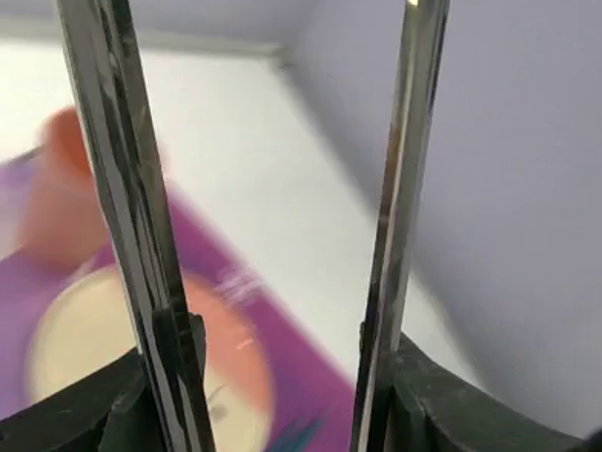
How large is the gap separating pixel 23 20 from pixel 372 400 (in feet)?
2.196

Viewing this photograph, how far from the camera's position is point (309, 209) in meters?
0.751

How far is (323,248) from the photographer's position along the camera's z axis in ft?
2.375

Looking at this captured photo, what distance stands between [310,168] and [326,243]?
125mm

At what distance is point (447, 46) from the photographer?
30.55 inches

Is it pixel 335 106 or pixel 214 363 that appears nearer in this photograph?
pixel 214 363

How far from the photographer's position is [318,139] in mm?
858

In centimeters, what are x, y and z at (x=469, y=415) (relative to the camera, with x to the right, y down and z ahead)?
(2.3, 2.6, 8.1)

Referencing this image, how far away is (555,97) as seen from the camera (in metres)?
0.698

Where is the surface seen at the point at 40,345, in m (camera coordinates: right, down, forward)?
(-0.194, 0.089, 0.445)

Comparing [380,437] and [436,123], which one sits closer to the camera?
[380,437]

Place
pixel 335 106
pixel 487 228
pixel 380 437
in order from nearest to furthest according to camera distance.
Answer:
pixel 380 437 → pixel 487 228 → pixel 335 106

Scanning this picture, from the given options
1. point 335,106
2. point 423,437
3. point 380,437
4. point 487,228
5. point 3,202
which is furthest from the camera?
point 335,106

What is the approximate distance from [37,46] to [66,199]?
1.001 ft

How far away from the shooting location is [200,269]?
0.581m

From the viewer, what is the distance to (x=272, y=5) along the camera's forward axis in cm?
85.4

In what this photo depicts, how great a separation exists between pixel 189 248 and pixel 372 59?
425mm

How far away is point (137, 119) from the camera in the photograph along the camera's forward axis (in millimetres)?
86

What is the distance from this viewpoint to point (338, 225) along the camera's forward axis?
766 mm

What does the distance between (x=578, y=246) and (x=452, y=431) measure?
0.701 m

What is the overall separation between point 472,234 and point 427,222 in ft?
0.221

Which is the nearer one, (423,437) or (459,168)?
(423,437)

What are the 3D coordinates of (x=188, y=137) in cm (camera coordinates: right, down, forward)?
(-12.9, -10.1, 69.7)
